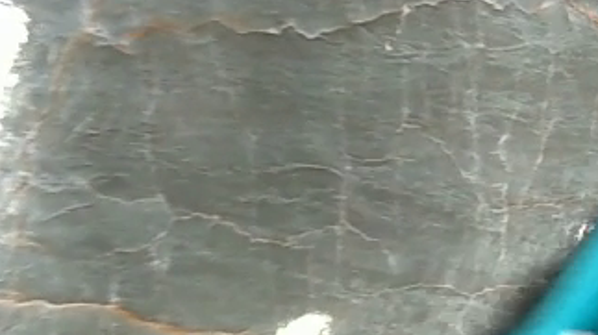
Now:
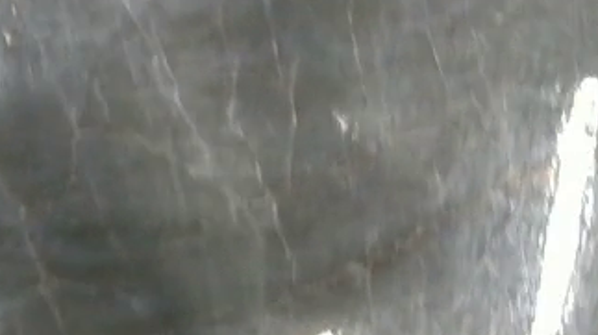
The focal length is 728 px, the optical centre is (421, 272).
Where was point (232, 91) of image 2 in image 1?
[506, 129]
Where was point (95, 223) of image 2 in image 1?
[389, 191]
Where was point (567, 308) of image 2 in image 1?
out of view
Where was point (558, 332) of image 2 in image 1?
out of view
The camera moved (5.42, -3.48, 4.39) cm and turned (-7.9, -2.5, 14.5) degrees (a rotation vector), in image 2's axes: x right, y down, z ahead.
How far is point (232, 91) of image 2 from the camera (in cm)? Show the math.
In image 1: (506, 129)
Lens distortion: small
With the camera's turn undone = (506, 129) rotated by (7.9, 2.5, -14.5) degrees = (489, -1)
Shift in x = 489 - 232 = 257 px
Pixels from centre = 489 - 421 = 68 px
Depth = (focal length * move right - pixels from centre * move ahead) / shift = (728 * 5.42 - 68 * 4.39) / 257 = (3945.76 - 298.52) / 257 = 3647.24 / 257 = 14.2 cm
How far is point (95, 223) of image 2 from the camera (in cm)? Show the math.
In image 1: (389, 191)
Lens distortion: small
With the camera's turn undone = (389, 191) rotated by (7.9, 2.5, -14.5) degrees = (388, 95)
Shift in x = 388 - 95 = 293 px
Pixels from centre = 388 - 421 = -33 px
Depth = (focal length * move right - pixels from centre * move ahead) / shift = (728 * 5.42 - (-33) * 4.39) / 293 = (3945.76 - (-144.87)) / 293 = 4090.63 / 293 = 14.0 cm
